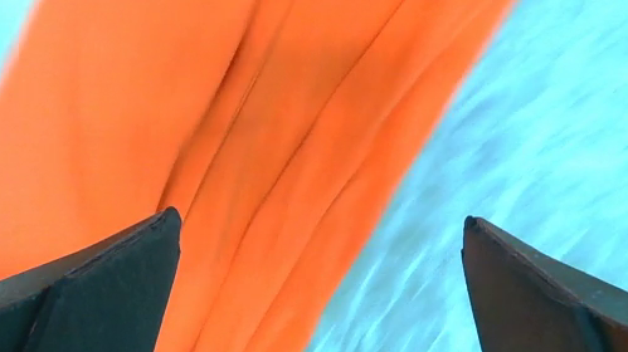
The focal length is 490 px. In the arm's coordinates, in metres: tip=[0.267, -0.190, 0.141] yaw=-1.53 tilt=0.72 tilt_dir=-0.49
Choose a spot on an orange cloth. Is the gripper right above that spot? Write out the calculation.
Orange cloth: at (253, 37)
Going straight down, the gripper lands at: (231, 137)
Offset right in the picture ~ 0.014 m
Offset up in the picture ~ 0.052 m
Picture right, in the arm's axes = (cos(yaw), sin(yaw)) = (cos(-1.53), sin(-1.53)) = (0.041, -0.999)
Picture up, in the arm's axes = (-sin(yaw), cos(yaw)) = (0.999, 0.041)
Move = offset right * picture right + offset up * picture up = 0.014 * (0.041, -0.999) + 0.052 * (0.999, 0.041) = (0.053, -0.012) m
New position = tip + move = (0.267, -0.190) + (0.053, -0.012) = (0.320, -0.202) m
Length of the move = sqrt(0.053**2 + (-0.012)**2) = 0.054 m
Lined up (within 0.02 m)? 0.054 >= 0.02, so no
